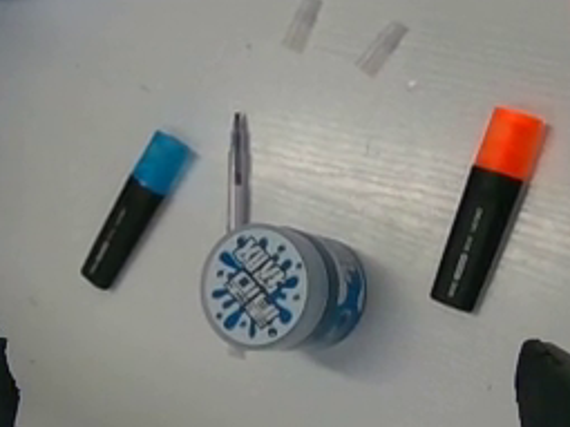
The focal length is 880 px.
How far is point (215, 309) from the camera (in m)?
0.446
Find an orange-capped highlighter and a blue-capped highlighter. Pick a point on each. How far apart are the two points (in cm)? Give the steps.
Orange-capped highlighter: pixel (513, 139), depth: about 44.1 cm
Blue-capped highlighter: pixel (155, 175), depth: about 53.5 cm
Difference in the image plane: about 19.5 cm
Depth difference = 53.5 - 44.1 = 9.4 cm
Straight-line distance = sqrt(difference in the image plane^2 + depth difference^2) = sqrt(19.5^2 + 9.4^2) = 21.6 cm
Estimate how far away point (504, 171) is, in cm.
44.2
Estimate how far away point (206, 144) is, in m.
0.538
